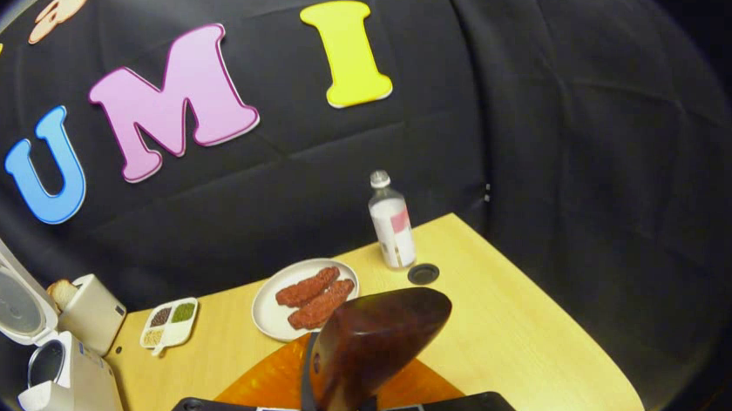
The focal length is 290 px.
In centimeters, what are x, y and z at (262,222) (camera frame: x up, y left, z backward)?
(-4.4, 23.6, -60.7)

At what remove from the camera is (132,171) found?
1.476 feet

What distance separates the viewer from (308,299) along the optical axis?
0.443m

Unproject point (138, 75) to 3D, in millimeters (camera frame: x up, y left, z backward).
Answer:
(324, 468, -376)

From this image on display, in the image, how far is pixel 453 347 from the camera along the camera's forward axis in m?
0.303

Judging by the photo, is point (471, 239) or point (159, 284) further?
point (159, 284)

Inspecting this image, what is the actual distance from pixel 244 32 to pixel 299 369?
0.641 meters

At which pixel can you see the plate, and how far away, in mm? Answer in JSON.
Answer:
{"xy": [272, 319], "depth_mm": 419}

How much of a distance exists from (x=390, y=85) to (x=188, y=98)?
44.8 cm

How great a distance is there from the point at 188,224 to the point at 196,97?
32.3cm

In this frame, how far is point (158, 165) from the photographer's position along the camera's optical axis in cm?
47.2

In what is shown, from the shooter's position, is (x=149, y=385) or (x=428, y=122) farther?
(x=428, y=122)

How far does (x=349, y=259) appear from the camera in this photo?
1.773ft

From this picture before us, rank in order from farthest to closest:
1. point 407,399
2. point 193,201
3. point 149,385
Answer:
1. point 193,201
2. point 149,385
3. point 407,399

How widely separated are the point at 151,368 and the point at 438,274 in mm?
586

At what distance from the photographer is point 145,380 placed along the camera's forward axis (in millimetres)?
289

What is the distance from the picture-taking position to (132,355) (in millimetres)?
350

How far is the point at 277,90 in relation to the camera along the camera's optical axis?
512mm
